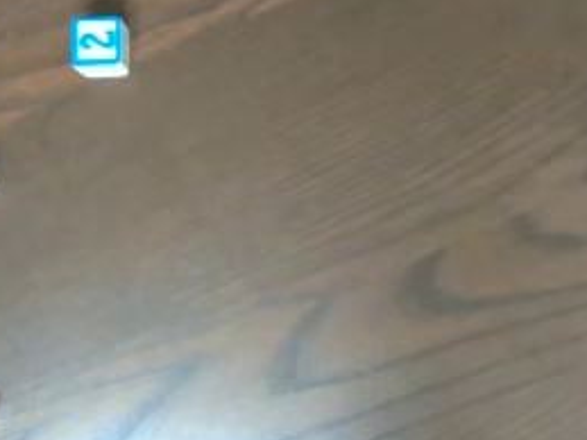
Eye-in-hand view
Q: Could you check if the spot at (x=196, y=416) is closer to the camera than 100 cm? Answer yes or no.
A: Yes.
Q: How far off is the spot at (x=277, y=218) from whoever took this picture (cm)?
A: 45.4 cm.
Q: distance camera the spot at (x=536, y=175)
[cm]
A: 46.1 cm.
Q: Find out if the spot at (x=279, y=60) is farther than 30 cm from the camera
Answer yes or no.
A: Yes.
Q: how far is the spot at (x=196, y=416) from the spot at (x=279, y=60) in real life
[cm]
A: 22.4 cm.
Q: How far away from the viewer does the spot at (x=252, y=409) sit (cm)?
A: 45.3 cm.
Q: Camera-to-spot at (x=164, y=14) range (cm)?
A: 45.2 cm.
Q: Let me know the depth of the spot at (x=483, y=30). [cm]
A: 46.0 cm.
